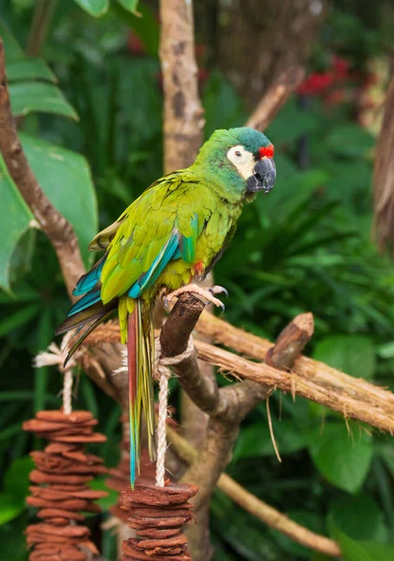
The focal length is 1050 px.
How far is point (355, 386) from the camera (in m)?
1.157
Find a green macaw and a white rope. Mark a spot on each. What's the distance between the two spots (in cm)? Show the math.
Green macaw: pixel (168, 253), depth ≈ 107.5 cm
White rope: pixel (164, 399), depth ≈ 100.1 cm
Offset across the image ≈ 14.1 cm
Depth offset = 107.5 - 100.1 = 7.4 cm
Total distance = √(offset across the image² + depth offset²) = √(14.1² + 7.4²) = 15.9 cm
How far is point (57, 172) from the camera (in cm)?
136.9
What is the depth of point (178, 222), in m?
1.074
